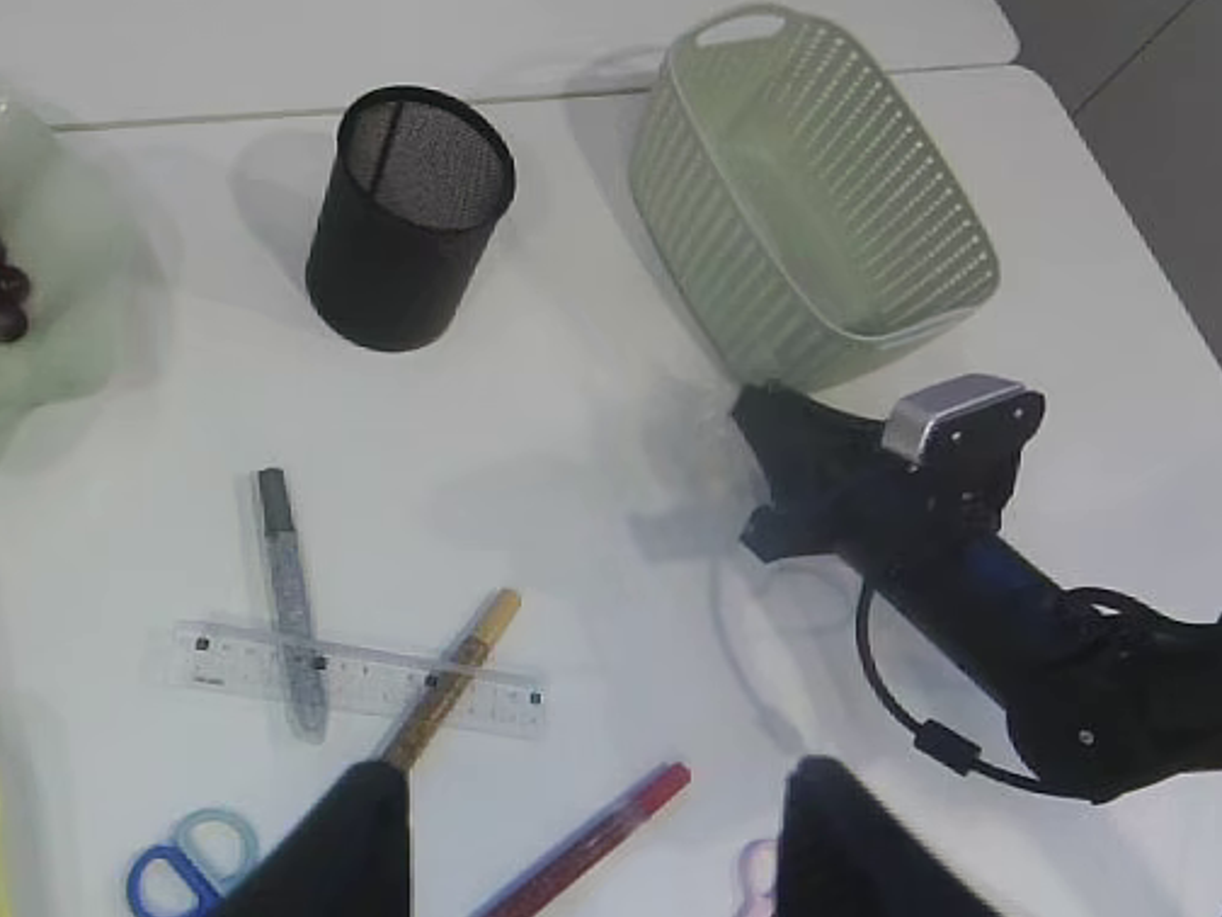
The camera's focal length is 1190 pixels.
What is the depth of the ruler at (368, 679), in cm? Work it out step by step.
Real size ≈ 16.9 cm
Edges: (173, 651), (547, 706)
Size in pixels = √((547 - 173)² + (706 - 651)²) = 378 px
Distance = focal length × real size / size in pixels = 1190 × 16.9 / 378 = 53.2 cm
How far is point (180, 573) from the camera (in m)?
0.532
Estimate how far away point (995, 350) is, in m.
0.786
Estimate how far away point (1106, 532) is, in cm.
75.3
